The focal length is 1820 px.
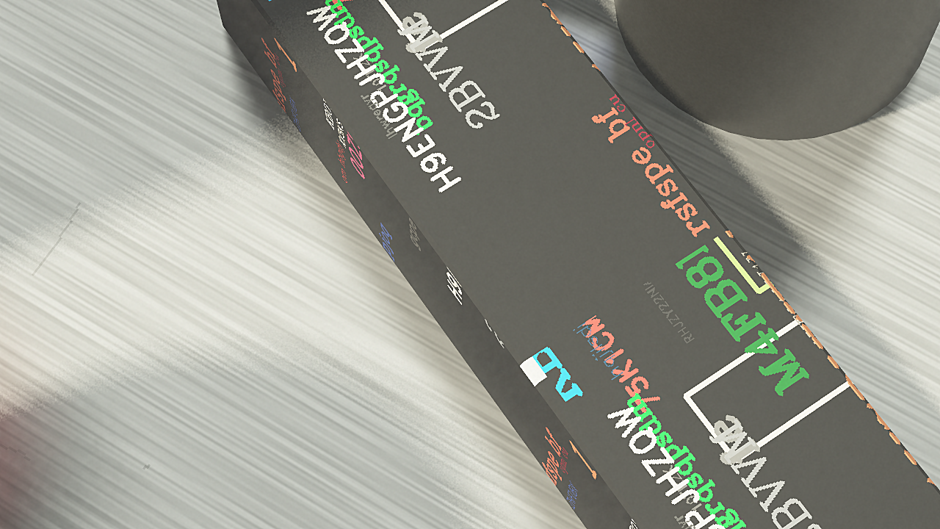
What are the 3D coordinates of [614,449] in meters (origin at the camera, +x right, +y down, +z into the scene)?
(0.024, 0.031, 0.302)

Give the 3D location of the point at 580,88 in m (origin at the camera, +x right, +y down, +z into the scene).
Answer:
(0.020, -0.032, 0.328)

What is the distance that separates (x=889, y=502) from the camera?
0.30 m

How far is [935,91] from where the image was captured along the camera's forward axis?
14.56 inches

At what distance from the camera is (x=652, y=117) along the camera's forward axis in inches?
14.48

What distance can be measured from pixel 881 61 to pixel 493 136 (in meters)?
0.08

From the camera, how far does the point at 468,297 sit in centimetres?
31.3

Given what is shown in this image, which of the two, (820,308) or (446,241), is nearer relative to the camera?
(446,241)

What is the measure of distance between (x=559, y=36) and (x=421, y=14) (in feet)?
0.08

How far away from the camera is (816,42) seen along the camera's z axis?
33.0 centimetres

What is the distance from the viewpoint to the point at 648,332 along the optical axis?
1.016 ft

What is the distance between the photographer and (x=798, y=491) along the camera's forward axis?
0.980 ft

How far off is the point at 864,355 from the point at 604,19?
88 mm

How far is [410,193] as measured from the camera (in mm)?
320

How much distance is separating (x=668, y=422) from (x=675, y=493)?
12 millimetres

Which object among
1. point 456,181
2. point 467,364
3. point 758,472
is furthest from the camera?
point 467,364

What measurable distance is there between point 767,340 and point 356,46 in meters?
0.09

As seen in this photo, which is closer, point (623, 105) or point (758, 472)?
point (758, 472)

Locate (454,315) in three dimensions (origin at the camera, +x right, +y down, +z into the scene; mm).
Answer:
(-3, 9, 332)

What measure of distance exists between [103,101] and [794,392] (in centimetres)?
15.4

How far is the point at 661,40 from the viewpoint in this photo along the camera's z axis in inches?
13.92

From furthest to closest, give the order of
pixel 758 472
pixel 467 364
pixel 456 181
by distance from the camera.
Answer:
pixel 467 364, pixel 456 181, pixel 758 472
